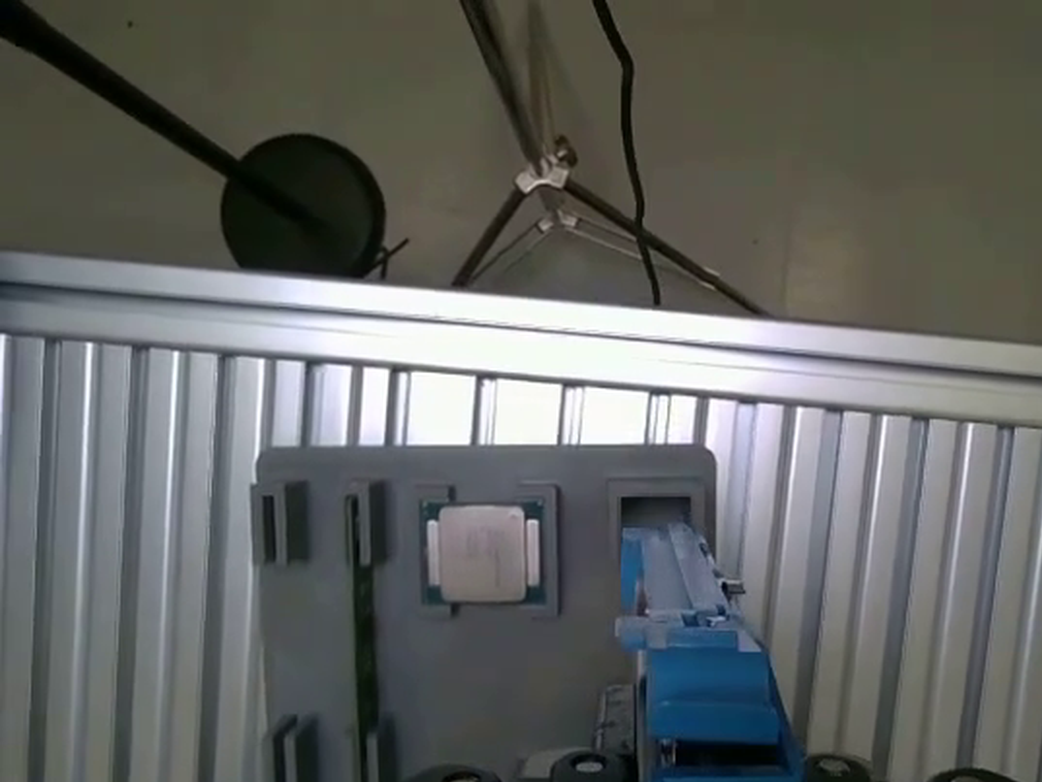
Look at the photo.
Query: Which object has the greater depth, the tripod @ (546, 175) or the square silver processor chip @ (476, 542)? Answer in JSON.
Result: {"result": "tripod"}
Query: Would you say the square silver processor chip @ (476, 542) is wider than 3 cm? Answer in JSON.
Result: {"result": true}
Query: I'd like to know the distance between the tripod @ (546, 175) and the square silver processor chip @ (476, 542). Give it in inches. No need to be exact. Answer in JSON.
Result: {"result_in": 21}
